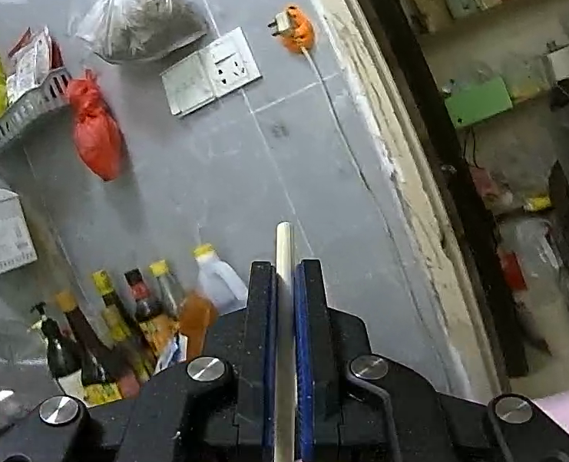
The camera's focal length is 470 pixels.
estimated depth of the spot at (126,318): 88 centimetres
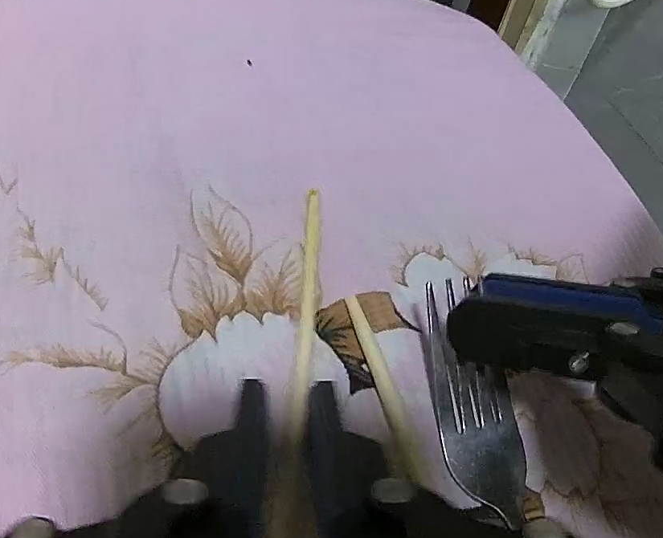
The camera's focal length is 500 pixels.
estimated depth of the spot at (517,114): 22 centimetres
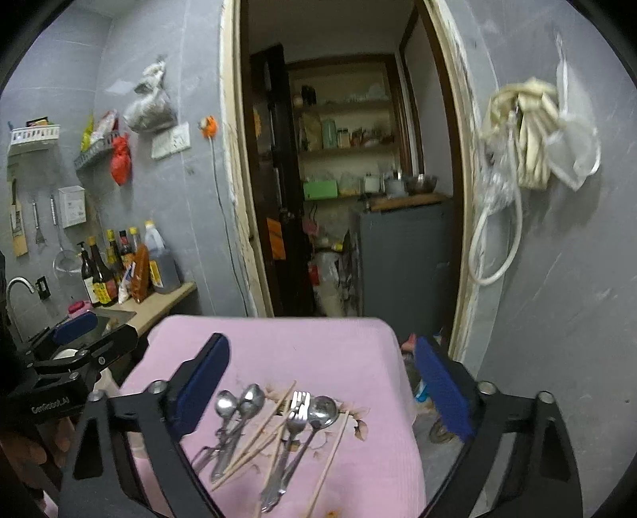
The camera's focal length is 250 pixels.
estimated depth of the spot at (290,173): 147 centimetres
